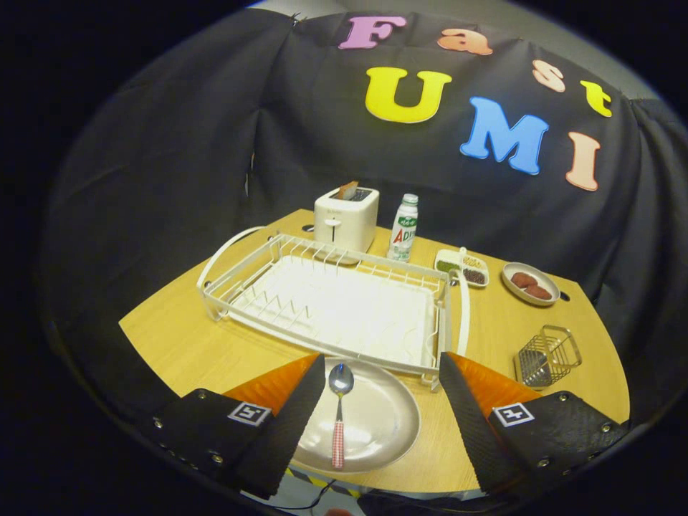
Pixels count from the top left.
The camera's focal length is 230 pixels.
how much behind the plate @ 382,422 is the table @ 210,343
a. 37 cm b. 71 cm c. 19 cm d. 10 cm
d
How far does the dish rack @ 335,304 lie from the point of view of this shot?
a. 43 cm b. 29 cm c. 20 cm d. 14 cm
a
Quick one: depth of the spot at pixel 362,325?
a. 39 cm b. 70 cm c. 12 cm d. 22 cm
a
